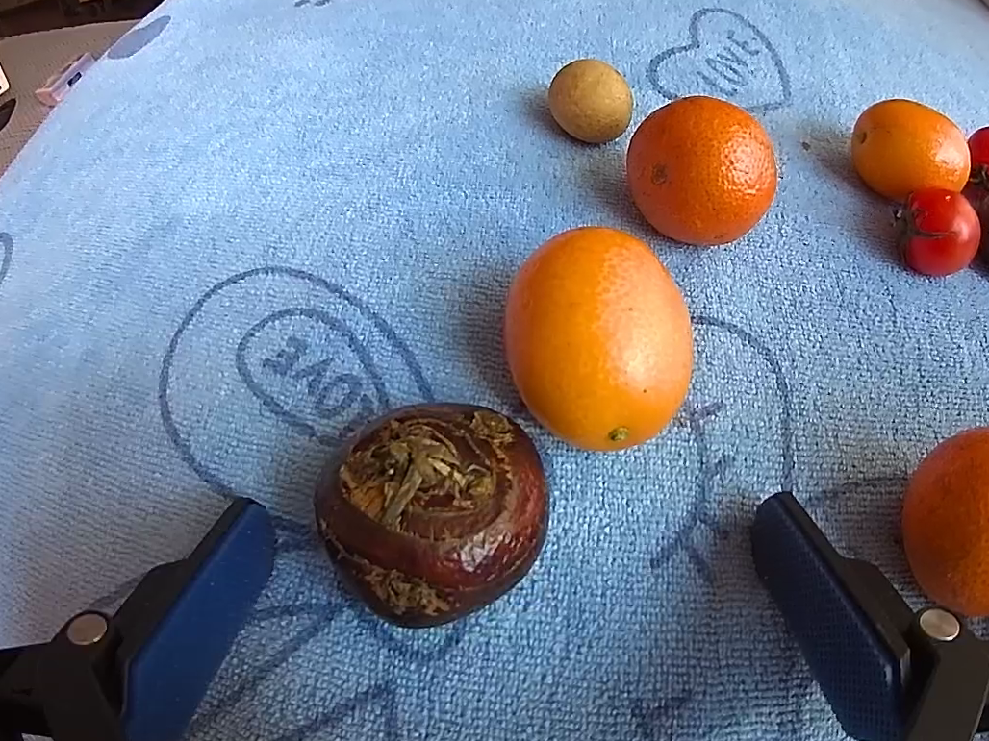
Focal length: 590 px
From the camera's view, does putting your hand on the right side of the dark brown oval fruit at (432, 507) and pushing move the dark brown oval fruit at (432, 507) toward the tan round fruit at (587, 96)?

no

For someone standing across from the camera and looking straight back at it, is the dark brown oval fruit at (432, 507) to the right or left of the oval orange at (597, 321)?

right

Does `assert z(the tan round fruit at (587, 96)) >= z(the dark brown oval fruit at (432, 507))` pass, with z the distance along the camera's optical axis?

yes

A scan reads the image's pixels row by row starting from the bottom. Which does it reach first, the oval orange at (597, 321) or the dark brown oval fruit at (432, 507)?

the dark brown oval fruit

Would an on-camera flash light the tan round fruit at (587, 96) more strongly than the dark brown oval fruit at (432, 507)?

no

